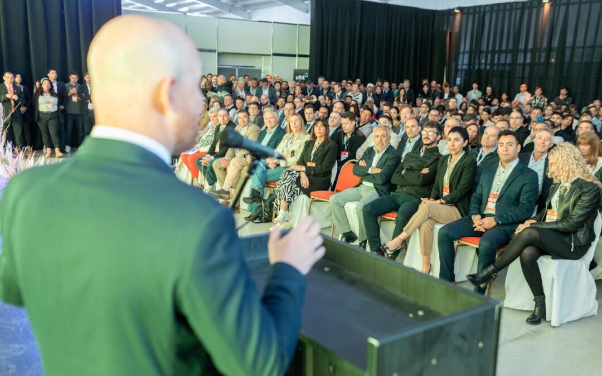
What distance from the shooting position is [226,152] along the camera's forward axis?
6.44 meters

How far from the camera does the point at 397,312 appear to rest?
48.2 inches

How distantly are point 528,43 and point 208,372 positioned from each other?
576 inches

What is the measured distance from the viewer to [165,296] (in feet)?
2.17

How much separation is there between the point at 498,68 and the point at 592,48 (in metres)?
2.42

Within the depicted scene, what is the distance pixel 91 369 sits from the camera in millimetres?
726

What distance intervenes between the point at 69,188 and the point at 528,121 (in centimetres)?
874

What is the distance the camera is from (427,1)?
1584cm

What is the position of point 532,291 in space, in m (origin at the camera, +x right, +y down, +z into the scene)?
(1.41, 0.63, 3.13)

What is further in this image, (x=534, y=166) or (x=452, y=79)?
(x=452, y=79)

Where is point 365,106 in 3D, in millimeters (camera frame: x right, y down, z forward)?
(934, -1171, 7387)

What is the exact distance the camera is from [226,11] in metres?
18.7

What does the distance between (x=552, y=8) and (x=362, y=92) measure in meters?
5.29

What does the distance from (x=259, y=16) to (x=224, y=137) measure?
19.8m

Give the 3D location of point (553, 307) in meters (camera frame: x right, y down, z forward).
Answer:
(1.49, 0.71, 3.03)

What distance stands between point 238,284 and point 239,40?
48.0 feet

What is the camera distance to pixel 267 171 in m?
5.55

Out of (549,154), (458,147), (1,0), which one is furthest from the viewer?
(1,0)

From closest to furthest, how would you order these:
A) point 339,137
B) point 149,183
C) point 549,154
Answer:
point 149,183 → point 549,154 → point 339,137

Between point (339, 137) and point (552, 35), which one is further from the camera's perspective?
point (552, 35)

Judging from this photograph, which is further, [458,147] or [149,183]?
[458,147]

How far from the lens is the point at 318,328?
3.74ft

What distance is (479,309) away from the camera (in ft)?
3.38
